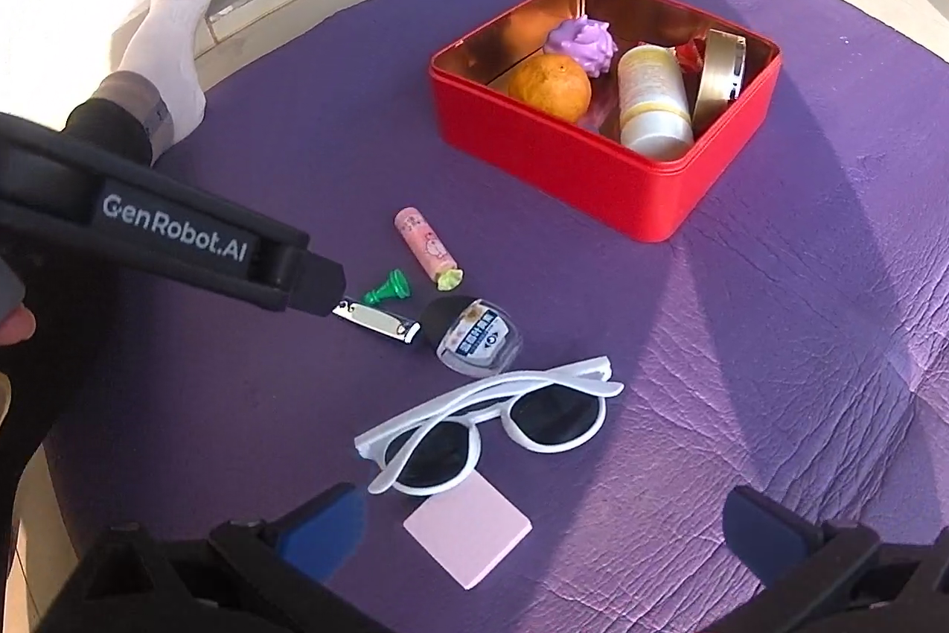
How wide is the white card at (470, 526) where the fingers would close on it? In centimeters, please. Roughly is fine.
4 centimeters
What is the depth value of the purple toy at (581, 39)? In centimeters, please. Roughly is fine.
I'd estimate 34 centimeters.
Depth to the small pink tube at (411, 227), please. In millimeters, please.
308 millimeters.
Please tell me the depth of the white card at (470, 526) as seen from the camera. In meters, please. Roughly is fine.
I'd estimate 0.25 meters.
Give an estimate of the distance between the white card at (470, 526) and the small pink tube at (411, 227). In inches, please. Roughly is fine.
Just about 7 inches.
